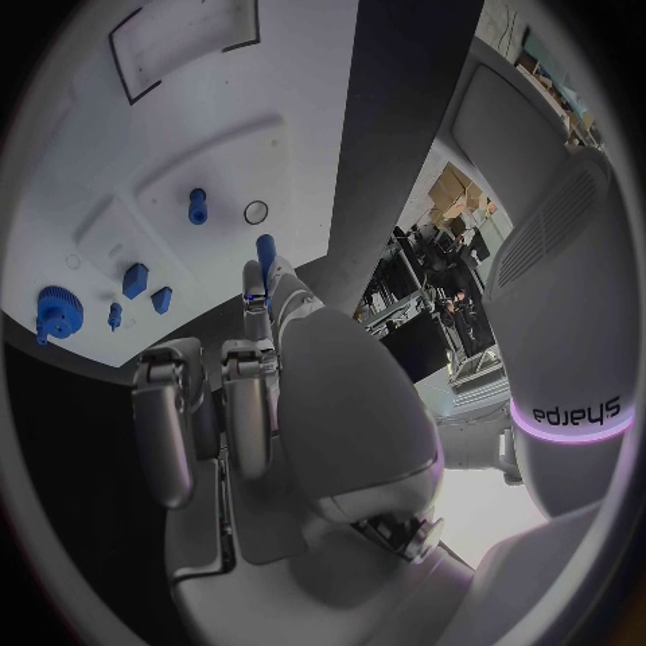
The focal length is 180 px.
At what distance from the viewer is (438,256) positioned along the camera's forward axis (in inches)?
85.51

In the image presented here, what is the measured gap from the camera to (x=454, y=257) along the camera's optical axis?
2.254 meters

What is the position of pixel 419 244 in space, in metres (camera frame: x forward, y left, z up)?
(2.327, -1.481, 0.925)

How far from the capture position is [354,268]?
13.76 inches

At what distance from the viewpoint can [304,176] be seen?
0.460ft

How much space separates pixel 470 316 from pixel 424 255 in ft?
3.475

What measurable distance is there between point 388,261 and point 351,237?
4.042 feet

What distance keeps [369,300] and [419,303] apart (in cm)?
62.6

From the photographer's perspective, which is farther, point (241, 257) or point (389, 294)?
point (389, 294)

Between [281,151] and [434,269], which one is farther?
[434,269]

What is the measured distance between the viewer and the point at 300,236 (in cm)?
20.2

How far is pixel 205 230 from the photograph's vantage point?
5.15 inches

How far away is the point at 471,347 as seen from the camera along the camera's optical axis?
220.7 centimetres

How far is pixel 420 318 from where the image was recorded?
1164mm

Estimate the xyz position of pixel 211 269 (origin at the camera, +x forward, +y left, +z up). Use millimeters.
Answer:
(172, 115, 46)

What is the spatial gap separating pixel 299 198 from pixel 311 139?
0.049 meters

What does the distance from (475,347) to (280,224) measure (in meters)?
3.181

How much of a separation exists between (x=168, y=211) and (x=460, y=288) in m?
3.159

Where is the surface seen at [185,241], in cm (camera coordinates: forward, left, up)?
(12.6, 11.6, 5.7)

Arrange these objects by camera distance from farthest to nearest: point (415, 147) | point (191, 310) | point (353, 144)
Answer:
point (191, 310) → point (415, 147) → point (353, 144)

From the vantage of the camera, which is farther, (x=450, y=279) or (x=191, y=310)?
(x=450, y=279)

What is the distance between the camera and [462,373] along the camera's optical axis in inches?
94.94

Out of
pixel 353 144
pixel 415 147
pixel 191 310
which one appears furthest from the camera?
pixel 191 310
